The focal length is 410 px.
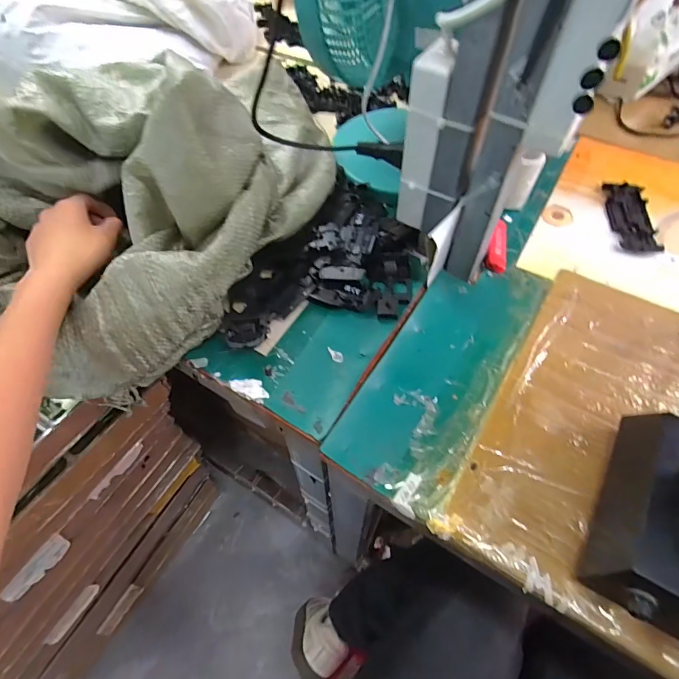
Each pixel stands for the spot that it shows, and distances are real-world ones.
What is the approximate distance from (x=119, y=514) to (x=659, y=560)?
29.75 inches

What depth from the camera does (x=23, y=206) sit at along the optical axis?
16.00 inches

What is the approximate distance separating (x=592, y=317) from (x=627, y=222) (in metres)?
0.163

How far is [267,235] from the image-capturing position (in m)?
0.402

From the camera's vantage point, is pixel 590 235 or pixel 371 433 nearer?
pixel 371 433

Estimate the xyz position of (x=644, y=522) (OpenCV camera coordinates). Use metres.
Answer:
(0.203, 0.122, 0.274)

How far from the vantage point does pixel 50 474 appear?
20.81 inches

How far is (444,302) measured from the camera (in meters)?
0.434

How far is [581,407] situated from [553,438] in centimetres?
4.4

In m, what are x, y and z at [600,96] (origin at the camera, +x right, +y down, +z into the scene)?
(0.416, -0.387, 0.655)

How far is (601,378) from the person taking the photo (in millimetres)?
382

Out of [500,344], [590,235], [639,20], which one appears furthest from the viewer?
[639,20]

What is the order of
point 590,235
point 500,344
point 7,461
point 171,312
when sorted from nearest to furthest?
point 7,461
point 171,312
point 500,344
point 590,235

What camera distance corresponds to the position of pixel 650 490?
0.917 ft

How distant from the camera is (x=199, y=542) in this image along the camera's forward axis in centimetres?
102.2

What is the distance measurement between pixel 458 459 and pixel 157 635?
3.082 ft

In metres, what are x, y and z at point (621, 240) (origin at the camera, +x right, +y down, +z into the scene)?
(0.323, -0.114, 0.470)

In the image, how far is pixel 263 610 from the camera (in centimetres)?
94.8

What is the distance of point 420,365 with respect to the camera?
0.393 metres

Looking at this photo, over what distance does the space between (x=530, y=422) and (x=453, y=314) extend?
13.0 cm

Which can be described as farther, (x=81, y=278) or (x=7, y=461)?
(x=81, y=278)

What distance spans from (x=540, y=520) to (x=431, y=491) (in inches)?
3.24

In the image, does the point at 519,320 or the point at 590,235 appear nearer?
the point at 519,320
